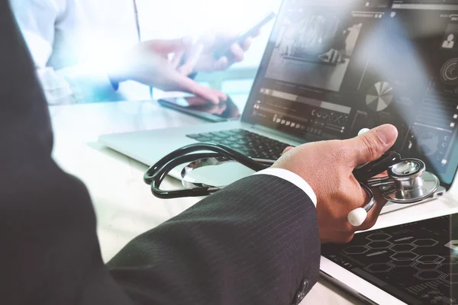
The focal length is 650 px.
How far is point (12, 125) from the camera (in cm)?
49.6
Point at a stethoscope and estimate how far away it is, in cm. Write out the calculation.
Location: (391, 184)
Opposite edges: (150, 168), (439, 184)
Span in the image = √((439 - 150)² + (184 - 168)²) = 289 px
Actual span ≈ 32.0 cm
Depth = focal length × actual span / span in the image = 650 × 32.0 / 289 = 72.0 cm
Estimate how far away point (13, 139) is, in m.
0.495
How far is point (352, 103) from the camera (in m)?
0.997
